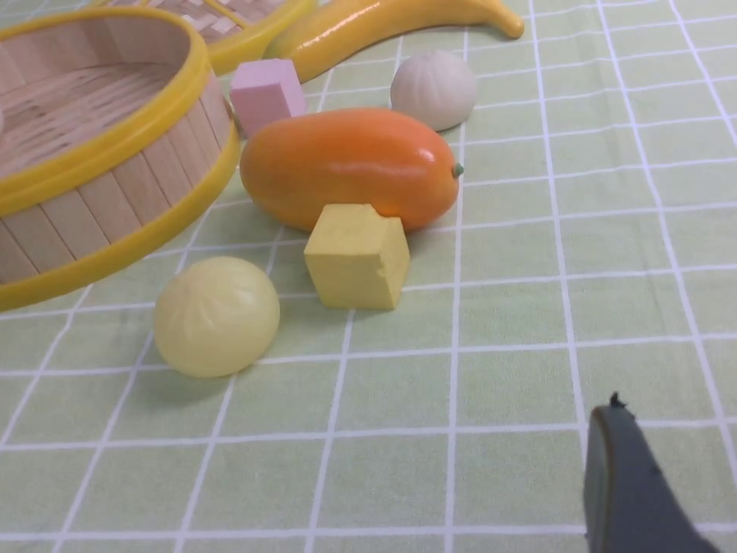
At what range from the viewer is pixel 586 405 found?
0.253 meters

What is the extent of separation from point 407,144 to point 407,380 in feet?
0.343

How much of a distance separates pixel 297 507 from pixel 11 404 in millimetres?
156

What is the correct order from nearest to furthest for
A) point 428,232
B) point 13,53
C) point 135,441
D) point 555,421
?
point 555,421, point 135,441, point 428,232, point 13,53

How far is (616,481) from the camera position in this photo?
3.43 inches

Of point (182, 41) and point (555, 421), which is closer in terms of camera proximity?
point (555, 421)

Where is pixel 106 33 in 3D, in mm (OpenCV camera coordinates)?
(-177, -165, 491)

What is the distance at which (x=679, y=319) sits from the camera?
27.1 centimetres

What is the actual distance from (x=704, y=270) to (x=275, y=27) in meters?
0.360

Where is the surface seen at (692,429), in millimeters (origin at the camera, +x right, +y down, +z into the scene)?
(111, 53, 232)

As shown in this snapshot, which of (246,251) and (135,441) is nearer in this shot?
(135,441)

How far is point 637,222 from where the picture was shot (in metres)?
0.317

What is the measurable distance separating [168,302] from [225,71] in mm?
269

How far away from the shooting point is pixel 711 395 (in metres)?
0.242

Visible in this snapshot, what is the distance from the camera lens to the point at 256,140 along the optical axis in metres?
0.349

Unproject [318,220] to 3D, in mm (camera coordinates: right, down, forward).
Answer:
(-24, -27, 338)

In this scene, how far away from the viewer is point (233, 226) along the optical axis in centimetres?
38.8

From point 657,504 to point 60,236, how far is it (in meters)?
0.332

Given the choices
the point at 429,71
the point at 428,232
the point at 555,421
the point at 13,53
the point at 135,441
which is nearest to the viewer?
the point at 555,421

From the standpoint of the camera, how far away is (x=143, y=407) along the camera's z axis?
0.997 feet

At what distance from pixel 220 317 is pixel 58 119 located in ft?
0.831

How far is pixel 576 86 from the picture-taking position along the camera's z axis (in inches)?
16.31

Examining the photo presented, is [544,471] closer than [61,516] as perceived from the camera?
Yes
